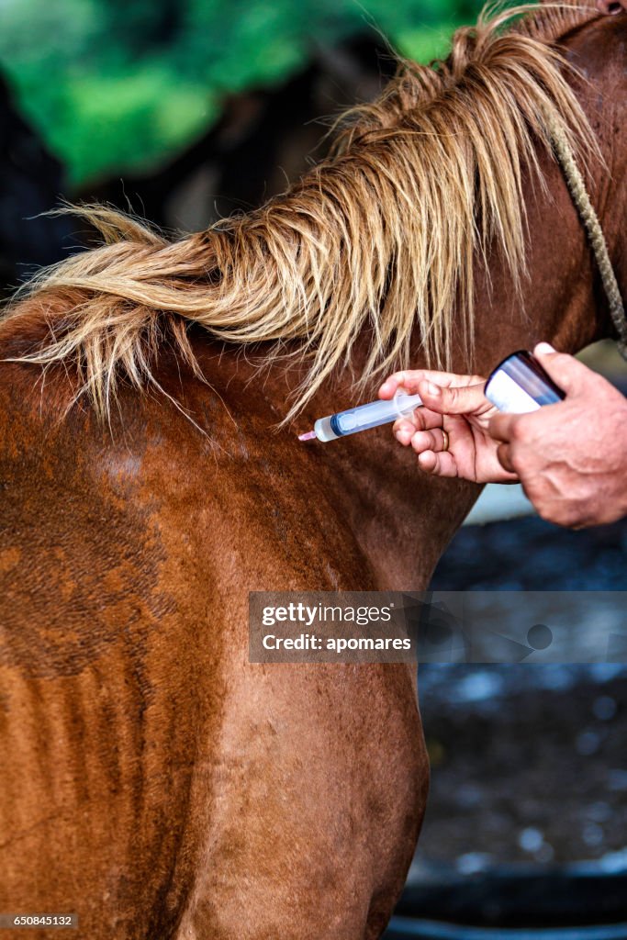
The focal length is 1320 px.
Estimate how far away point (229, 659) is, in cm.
104.7
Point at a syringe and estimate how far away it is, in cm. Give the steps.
Location: (363, 418)
Opposite edges: (298, 439), (420, 398)
Size in pixels = sqrt((420 - 298)^2 + (439 - 398)^2) = 129 px
True size ≈ 11.0 cm
Distance = focal length * true size / size in pixels = 1320 * 11.0 / 129 = 112.6 cm
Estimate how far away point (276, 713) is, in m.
1.043
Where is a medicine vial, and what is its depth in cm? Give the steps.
Location: (520, 386)
Opposite edges: (487, 381), (563, 392)
Size in pixels = sqrt((563 - 487)^2 + (392 - 381)^2) = 77 px
True size ≈ 5.9 cm
Distance = focal length * true size / size in pixels = 1320 * 5.9 / 77 = 101.1 cm
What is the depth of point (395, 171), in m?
1.214
